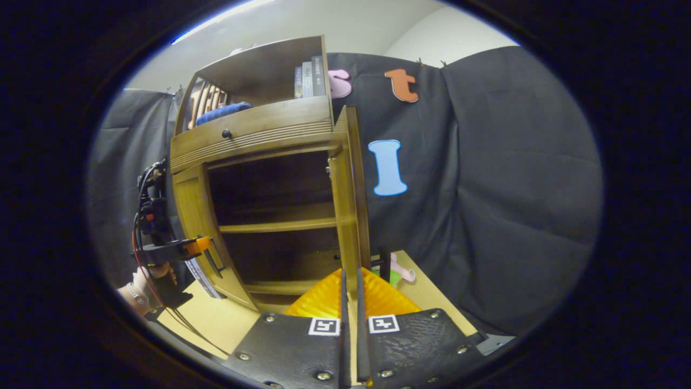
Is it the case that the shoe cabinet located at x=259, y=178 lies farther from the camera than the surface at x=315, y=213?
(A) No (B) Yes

(B)

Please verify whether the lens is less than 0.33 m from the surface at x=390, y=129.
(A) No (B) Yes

(A)

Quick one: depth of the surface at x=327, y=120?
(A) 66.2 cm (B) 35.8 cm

(B)

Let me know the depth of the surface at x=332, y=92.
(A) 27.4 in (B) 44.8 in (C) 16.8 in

(A)

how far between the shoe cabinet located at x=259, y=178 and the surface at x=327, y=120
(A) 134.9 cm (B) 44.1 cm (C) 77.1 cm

(B)

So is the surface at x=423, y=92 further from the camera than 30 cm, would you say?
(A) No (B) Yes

(B)

